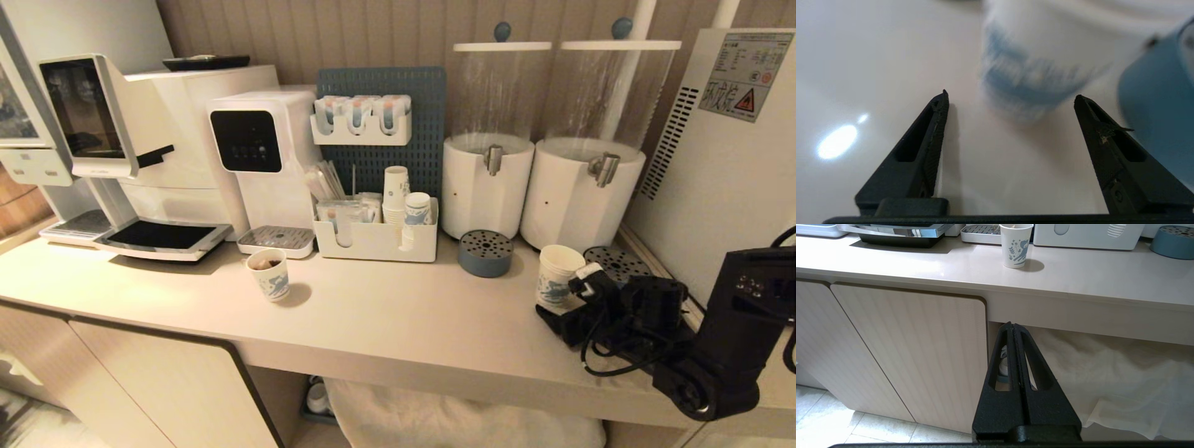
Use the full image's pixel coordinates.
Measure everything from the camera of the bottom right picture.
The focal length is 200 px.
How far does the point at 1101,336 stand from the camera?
0.691 meters

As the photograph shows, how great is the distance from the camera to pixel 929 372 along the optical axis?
0.697 metres

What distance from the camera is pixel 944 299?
466mm

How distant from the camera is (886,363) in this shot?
0.705 metres

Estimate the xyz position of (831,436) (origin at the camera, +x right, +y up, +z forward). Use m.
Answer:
(-0.863, -0.520, 1.060)

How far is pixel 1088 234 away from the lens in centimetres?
54.7

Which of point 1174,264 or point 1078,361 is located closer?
point 1174,264

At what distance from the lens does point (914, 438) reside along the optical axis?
1036mm

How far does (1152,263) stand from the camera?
511 mm

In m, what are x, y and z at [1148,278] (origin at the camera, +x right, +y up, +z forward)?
(0.342, 0.132, 0.453)

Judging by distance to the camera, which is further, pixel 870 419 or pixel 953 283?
pixel 870 419

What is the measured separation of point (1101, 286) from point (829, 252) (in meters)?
0.695

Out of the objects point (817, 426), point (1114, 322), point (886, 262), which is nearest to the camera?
point (1114, 322)

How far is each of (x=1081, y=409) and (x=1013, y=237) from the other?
0.626 m

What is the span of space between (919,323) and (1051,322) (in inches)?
13.27

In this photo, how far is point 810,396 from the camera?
1208mm

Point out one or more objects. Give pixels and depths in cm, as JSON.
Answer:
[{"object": "cabinet door", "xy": [914, 354], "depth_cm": 64.0}]

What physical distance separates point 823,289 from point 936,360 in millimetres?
344
